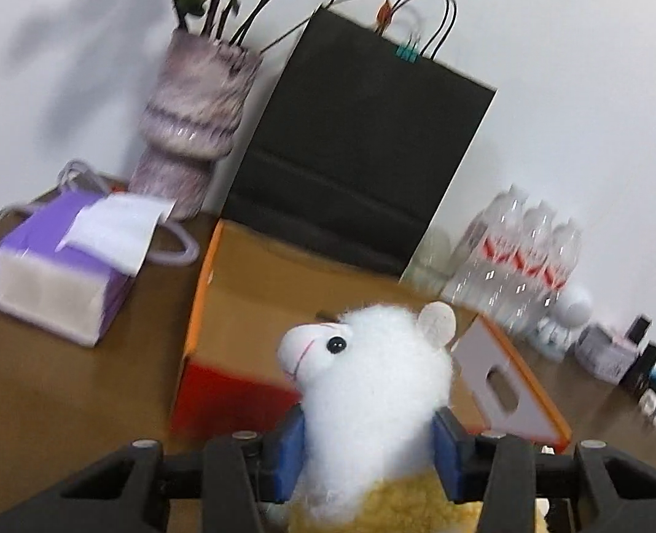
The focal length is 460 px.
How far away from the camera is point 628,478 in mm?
73

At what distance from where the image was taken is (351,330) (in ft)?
0.532

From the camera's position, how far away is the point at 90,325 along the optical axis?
318mm

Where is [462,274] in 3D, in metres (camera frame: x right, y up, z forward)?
(0.212, -0.011, 0.708)

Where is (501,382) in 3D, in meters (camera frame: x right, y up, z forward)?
(0.188, -0.126, 0.464)

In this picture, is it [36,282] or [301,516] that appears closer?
[301,516]

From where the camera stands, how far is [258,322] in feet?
1.518

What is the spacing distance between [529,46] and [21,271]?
0.710m

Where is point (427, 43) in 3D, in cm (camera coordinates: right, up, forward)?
(13.8, 33.1, 61.0)

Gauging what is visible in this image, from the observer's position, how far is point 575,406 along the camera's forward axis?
597 millimetres

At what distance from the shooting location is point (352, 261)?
61.6 centimetres

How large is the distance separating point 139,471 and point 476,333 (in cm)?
50.6

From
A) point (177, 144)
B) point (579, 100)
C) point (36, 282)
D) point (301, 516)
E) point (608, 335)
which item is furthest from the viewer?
point (608, 335)

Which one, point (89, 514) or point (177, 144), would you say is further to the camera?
point (177, 144)

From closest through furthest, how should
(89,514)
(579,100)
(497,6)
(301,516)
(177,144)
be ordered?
1. (89,514)
2. (301,516)
3. (177,144)
4. (497,6)
5. (579,100)

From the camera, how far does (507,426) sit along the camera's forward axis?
0.428m

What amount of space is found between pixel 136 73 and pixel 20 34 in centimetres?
25.2

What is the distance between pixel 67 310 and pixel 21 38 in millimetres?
586

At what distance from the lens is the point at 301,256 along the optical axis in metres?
0.483

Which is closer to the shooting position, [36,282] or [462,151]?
[36,282]

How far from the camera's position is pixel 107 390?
0.297 m

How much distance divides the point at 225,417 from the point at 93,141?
56.9 cm

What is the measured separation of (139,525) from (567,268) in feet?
2.525
